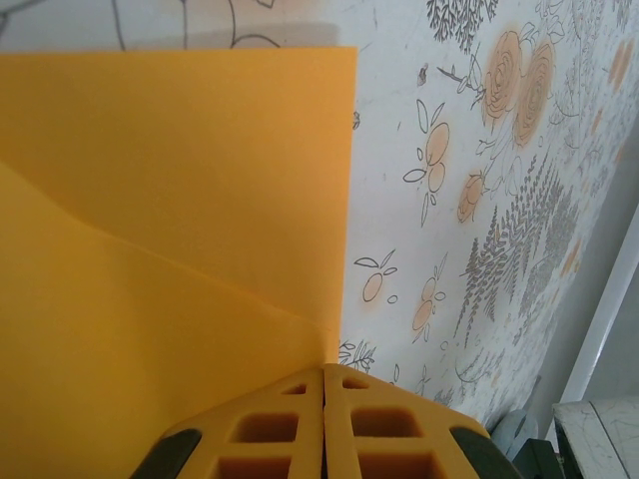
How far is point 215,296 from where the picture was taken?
65mm

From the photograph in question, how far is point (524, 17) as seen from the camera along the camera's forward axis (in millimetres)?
124

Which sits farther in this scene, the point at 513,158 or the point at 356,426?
the point at 513,158

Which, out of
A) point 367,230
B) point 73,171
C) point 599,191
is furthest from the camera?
point 599,191

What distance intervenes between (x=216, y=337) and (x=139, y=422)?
0.056ft

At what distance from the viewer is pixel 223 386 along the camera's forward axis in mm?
72

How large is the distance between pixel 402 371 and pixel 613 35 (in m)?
0.242

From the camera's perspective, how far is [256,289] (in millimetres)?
71

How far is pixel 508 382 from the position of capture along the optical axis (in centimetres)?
36.4

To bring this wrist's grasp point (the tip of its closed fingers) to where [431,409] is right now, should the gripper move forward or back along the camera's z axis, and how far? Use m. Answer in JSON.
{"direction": "back", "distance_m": 0.025}

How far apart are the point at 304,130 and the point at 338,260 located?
31 mm

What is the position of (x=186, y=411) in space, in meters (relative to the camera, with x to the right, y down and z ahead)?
(-0.022, 0.030, 0.067)

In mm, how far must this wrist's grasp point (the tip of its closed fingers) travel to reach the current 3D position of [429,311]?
63

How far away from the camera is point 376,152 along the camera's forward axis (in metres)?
0.085

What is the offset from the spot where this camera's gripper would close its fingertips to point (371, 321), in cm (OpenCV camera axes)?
(1.4, -1.2, 1.6)

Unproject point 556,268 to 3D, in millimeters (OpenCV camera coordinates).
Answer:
(229, 28, 370)

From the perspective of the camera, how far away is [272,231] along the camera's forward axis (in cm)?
6.9

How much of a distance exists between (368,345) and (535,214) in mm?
165

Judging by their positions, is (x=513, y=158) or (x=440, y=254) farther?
(x=513, y=158)

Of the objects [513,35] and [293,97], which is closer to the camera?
[293,97]

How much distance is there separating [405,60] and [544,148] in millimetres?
147

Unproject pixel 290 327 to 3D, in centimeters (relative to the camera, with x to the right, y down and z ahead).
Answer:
(-0.5, 1.8, 8.1)

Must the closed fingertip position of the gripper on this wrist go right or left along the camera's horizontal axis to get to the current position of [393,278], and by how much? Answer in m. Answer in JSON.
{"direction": "right", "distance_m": 0.020}

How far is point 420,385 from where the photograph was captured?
16.2 cm

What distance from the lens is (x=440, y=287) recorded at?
0.143m

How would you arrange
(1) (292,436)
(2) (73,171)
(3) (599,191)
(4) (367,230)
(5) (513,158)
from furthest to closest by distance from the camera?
1. (3) (599,191)
2. (5) (513,158)
3. (4) (367,230)
4. (1) (292,436)
5. (2) (73,171)

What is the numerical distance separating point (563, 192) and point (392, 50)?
248 millimetres
